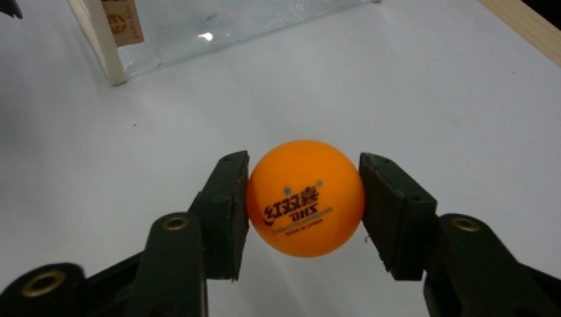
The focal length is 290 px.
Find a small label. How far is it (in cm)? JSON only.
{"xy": [129, 33], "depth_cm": 17.6}
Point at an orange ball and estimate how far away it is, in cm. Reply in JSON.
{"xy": [304, 196], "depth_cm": 6.9}
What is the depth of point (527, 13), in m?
0.336
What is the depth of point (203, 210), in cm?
6.9
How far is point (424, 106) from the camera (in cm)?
22.4
